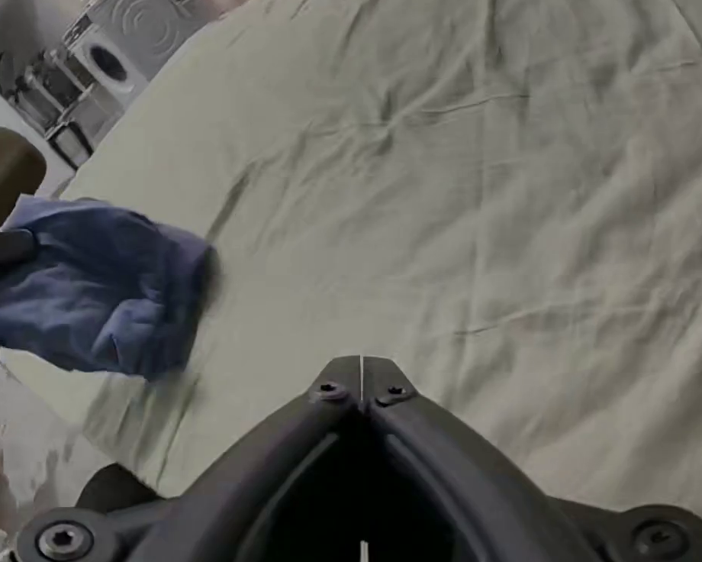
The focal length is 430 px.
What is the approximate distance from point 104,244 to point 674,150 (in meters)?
0.474

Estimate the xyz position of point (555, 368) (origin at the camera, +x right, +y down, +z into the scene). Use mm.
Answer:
(109, 52, 218)

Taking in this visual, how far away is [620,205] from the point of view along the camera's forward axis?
236 millimetres

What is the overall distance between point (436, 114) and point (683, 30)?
0.244 m

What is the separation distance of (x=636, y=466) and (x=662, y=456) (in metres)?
0.014

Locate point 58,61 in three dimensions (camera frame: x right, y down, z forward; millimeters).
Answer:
(-4922, -3284, 5404)

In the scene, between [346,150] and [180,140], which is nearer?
[346,150]

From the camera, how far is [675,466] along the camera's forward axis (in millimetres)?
161

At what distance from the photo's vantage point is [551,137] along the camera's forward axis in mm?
288

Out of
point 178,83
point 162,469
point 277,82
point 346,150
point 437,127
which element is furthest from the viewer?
point 178,83

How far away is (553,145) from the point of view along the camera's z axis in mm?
284

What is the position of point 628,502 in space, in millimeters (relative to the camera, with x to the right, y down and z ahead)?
(128, 115, 167)

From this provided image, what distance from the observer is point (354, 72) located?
48.5cm

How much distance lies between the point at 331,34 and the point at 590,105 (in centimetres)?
45.3

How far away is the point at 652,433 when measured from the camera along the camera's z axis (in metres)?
0.175

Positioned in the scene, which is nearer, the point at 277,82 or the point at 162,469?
the point at 162,469

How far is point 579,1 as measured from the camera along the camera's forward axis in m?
0.336

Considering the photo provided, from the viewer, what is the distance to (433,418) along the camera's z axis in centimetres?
8.8

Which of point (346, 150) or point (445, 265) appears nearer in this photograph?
point (445, 265)

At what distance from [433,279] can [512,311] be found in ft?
0.199

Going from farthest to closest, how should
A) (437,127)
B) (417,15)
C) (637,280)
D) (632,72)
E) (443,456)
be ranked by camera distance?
1. (417,15)
2. (437,127)
3. (632,72)
4. (637,280)
5. (443,456)

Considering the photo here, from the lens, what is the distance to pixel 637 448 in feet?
0.577

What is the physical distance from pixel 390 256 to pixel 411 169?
0.275 ft
